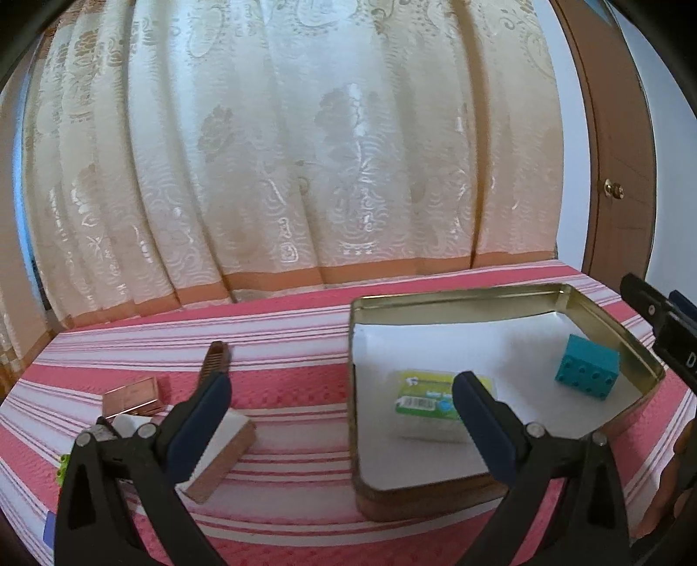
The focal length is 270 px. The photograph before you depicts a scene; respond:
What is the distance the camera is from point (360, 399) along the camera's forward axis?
20.7 centimetres

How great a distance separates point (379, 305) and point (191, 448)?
227mm

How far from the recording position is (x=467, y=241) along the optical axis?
416 mm

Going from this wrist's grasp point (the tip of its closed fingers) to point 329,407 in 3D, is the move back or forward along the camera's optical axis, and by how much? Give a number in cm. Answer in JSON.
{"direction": "forward", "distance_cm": 7.9}

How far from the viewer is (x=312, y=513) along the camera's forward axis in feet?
0.411

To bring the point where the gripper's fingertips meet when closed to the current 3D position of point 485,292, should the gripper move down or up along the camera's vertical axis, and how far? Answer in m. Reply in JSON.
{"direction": "up", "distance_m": 0.040}

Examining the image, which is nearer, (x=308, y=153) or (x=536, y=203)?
(x=308, y=153)

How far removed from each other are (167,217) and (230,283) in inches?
6.00

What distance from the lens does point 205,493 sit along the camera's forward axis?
12.7cm

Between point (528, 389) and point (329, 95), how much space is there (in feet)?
1.360

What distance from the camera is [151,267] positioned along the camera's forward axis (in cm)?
34.8

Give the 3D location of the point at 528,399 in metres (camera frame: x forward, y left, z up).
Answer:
(0.173, -0.159, -0.087)

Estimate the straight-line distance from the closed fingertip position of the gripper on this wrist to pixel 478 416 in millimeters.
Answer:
72

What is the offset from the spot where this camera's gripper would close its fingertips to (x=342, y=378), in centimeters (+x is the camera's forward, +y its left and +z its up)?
(11.1, -0.1, -4.1)

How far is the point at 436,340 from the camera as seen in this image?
262 mm

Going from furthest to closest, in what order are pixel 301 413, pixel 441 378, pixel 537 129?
pixel 537 129 > pixel 301 413 > pixel 441 378

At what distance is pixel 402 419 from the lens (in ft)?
0.518

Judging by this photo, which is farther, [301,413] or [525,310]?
[525,310]

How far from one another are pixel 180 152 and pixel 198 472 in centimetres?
40.0

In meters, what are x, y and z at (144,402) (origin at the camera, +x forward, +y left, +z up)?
(0.188, 0.186, -0.101)

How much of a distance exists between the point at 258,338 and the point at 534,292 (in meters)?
0.346

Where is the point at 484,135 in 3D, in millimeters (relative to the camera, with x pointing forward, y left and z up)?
(319, -228, 257)

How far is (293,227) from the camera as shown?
36.5 centimetres

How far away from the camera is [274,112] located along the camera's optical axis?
0.282 m

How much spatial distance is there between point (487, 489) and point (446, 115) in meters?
0.440

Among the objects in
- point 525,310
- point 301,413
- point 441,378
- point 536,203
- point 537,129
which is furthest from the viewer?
point 536,203

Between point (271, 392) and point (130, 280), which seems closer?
point (271, 392)
